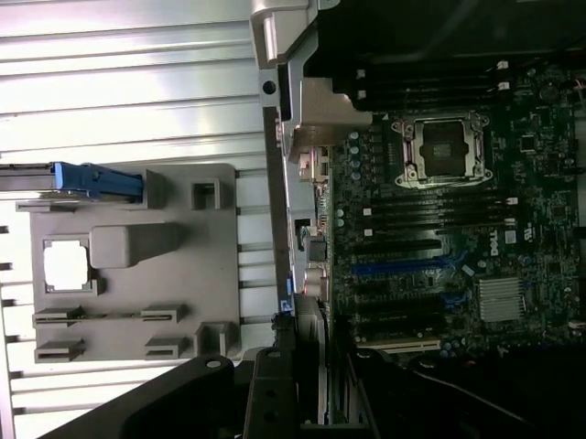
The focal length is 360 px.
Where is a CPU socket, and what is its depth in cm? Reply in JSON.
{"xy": [442, 145], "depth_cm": 36.7}
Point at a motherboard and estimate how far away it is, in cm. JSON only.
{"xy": [450, 205], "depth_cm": 37.0}
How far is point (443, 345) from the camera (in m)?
0.373
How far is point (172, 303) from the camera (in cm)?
38.5
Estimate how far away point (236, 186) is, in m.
0.387
